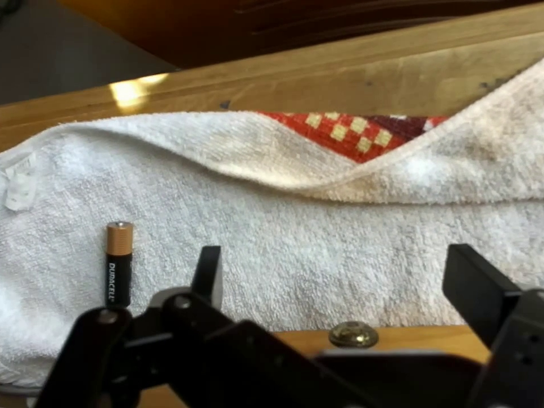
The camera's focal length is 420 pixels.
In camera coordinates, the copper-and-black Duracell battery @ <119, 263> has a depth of 22.6 cm.
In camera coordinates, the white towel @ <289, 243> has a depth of 21.8 cm.
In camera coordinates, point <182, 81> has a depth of 22.1 cm.
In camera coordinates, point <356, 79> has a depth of 20.4 cm.
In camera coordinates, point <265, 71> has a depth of 21.2 cm.
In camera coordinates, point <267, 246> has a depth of 22.0 cm.
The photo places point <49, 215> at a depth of 23.7 cm.
